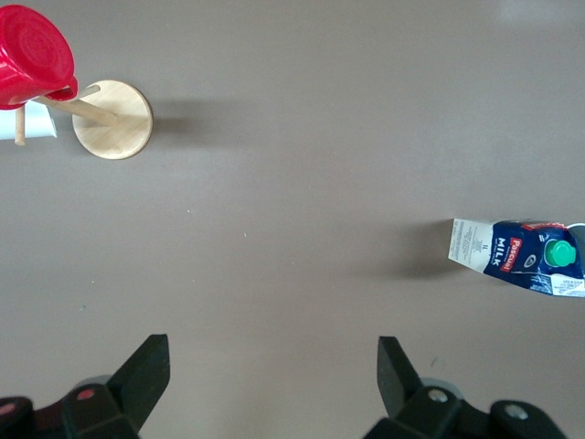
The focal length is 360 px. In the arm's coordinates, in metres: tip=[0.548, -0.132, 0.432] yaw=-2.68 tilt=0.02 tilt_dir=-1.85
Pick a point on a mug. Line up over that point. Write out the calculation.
Mug: pixel (37, 66)
Going straight down, the gripper lands at: (285, 242)
Offset right in the picture: about -0.200 m
Offset up in the picture: about 0.189 m
Picture right, in the arm's axes = (cos(yaw), sin(yaw)) = (cos(-2.68), sin(-2.68)) = (-0.895, -0.445)
Picture up, in the arm's axes = (-sin(yaw), cos(yaw)) = (0.445, -0.895)
Move = offset right * picture right + offset up * picture up = -0.200 * (-0.895, -0.445) + 0.189 * (0.445, -0.895) = (0.263, -0.080) m
New position = tip + move = (0.548, -0.132) + (0.263, -0.080) = (0.811, -0.212) m
Length of the move = sqrt(0.263^2 + (-0.080)^2) = 0.275 m
Lined up before moving (within 0.02 m)? 0.275 >= 0.02, so no
